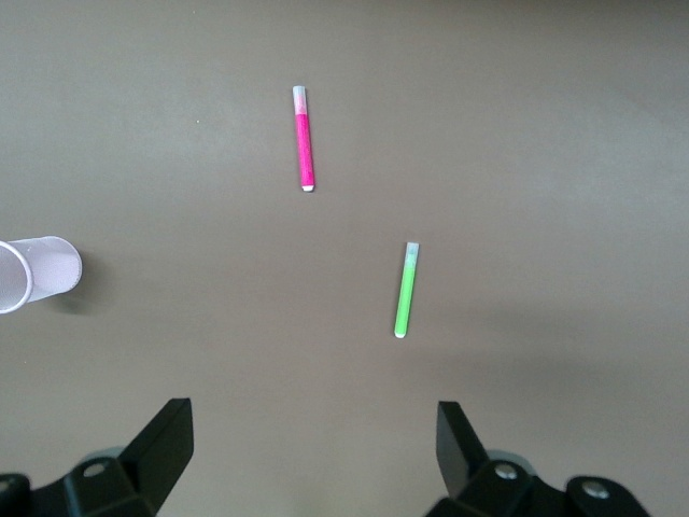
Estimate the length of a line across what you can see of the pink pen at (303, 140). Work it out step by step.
Physical size ~ 13.4 cm
Opposite edges: (298, 86), (308, 191)
Size in the image = sqrt((308 - 298)**2 + (191 - 86)**2) = 105 px
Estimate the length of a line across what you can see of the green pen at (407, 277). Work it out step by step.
Physical size ~ 13.3 cm
Opposite edges: (399, 337), (413, 243)
Size in the image = sqrt((413 - 399)**2 + (337 - 243)**2) = 95 px
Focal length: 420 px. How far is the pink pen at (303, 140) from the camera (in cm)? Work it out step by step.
Depth = focal length * physical size / size in the image = 420 * 13.4 / 105 = 53.6 cm
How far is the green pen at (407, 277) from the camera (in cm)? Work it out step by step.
Depth = focal length * physical size / size in the image = 420 * 13.3 / 95 = 58.8 cm
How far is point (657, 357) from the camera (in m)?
0.573
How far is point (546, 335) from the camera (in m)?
0.576
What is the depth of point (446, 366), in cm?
59.0
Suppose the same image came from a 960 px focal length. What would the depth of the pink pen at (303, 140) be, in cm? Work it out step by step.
Depth = focal length * physical size / size in the image = 960 * 13.4 / 105 = 122.5 cm
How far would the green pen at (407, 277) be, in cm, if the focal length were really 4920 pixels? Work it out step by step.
Depth = focal length * physical size / size in the image = 4920 * 13.3 / 95 = 688.8 cm
